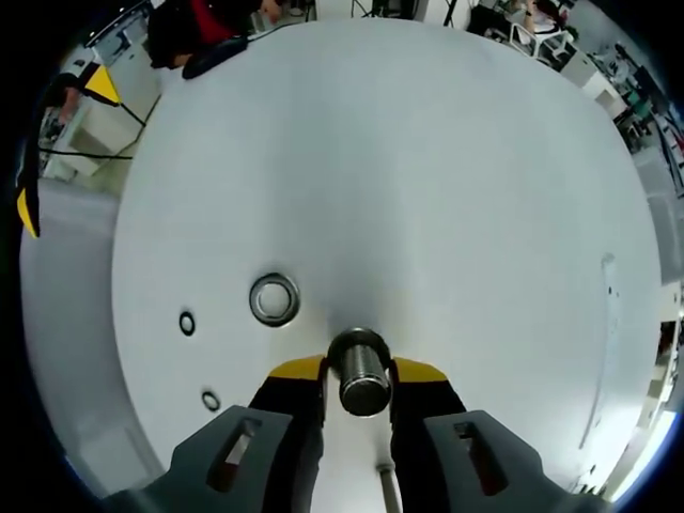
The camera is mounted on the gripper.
Between the large bolt at 362,382 and the spot at 395,95, the lens is nearest to the large bolt at 362,382.
In the depth comparison of the spot at 260,80 and the spot at 326,291, the closer one is the spot at 326,291.
The z-distance from the camera to the spot at 336,200 is 15.1 centimetres.
